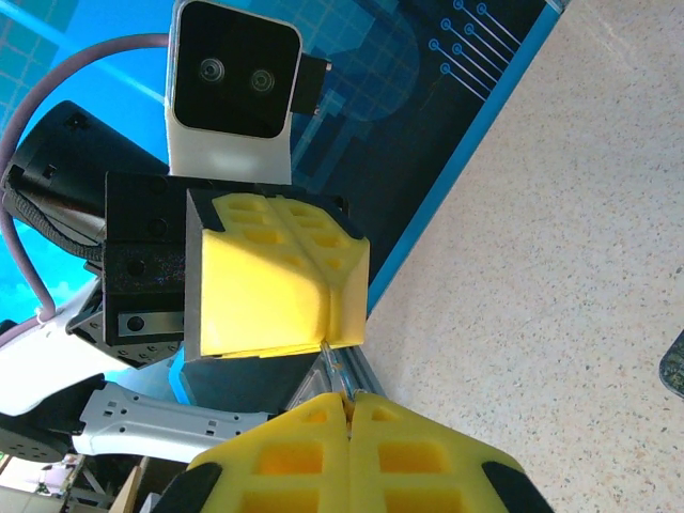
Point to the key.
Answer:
(333, 369)

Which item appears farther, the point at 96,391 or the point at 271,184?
the point at 96,391

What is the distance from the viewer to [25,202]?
20.0 centimetres

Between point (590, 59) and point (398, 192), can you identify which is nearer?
point (590, 59)

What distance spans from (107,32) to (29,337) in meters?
0.476

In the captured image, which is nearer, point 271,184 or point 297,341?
point 297,341

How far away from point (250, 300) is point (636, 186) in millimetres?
431

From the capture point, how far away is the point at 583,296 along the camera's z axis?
0.392 meters

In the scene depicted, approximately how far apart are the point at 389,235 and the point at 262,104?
63.7 centimetres

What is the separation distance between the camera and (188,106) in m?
0.153

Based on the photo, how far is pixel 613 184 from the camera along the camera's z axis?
1.378ft

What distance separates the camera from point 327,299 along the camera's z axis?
9.7 centimetres

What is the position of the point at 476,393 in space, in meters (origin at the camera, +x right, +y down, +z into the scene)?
(0.143, 0.143, 0.448)

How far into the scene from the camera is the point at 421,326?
0.590m

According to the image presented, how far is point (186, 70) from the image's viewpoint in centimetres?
14.7

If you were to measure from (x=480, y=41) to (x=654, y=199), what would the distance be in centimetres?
47.1

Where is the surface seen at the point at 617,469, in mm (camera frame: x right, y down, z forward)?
(200, 153, 303)

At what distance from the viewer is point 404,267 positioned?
70.4 centimetres
